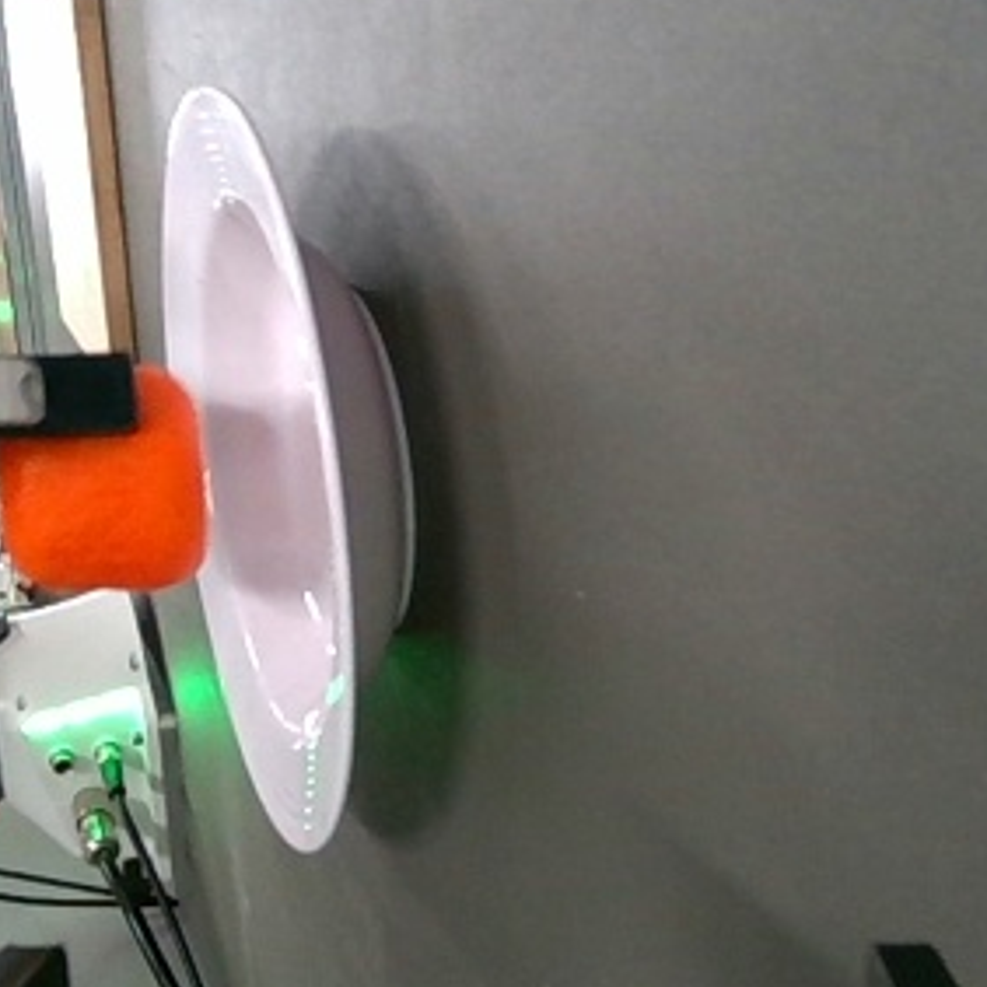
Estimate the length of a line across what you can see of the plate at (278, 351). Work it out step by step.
Physical span ~ 16.6 cm
Opposite edges: (250, 128), (342, 814)
Span in pixels = sqrt((342 - 250)**2 + (814 - 128)**2) = 692 px
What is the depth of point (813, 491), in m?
0.189
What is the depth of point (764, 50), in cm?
18.6
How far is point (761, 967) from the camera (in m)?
0.221
